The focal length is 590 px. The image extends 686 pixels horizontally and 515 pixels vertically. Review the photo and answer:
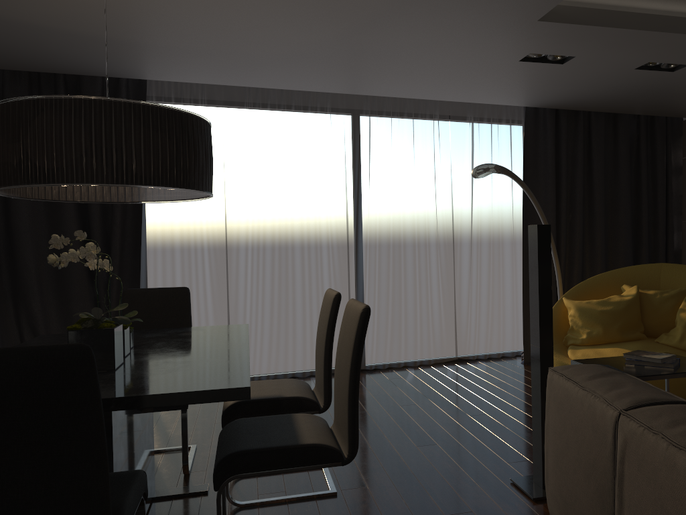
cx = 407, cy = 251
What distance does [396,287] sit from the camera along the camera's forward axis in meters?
5.73

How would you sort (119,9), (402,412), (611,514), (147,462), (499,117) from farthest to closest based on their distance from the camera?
(499,117)
(402,412)
(119,9)
(147,462)
(611,514)

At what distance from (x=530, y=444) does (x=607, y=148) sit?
3843mm

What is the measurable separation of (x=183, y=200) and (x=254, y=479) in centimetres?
146

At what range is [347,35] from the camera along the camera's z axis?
12.1 ft

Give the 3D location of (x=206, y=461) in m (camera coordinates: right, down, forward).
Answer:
(-1.13, 1.17, 3.31)

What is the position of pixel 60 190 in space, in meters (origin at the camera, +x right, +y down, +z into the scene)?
(-1.32, -0.23, 2.24)

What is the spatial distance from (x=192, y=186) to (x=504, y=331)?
175 inches

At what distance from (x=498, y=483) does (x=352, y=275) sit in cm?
297

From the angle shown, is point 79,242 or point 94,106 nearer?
point 94,106

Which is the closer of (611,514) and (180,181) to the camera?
(611,514)

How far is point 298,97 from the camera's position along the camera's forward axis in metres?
5.38

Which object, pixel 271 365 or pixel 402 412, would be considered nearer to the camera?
pixel 402 412

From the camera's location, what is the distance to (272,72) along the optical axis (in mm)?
4408

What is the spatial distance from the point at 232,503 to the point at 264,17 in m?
2.57

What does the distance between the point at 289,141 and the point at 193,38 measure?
1771 mm

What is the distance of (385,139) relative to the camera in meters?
5.67

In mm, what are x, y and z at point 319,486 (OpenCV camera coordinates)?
(-440, 1163, 2920)

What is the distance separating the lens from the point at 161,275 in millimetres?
4994

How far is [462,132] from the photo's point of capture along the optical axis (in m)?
6.00

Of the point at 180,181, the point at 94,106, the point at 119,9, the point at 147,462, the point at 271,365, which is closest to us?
the point at 94,106

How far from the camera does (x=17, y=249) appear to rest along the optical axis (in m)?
4.42

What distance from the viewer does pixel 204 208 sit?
5.11 meters
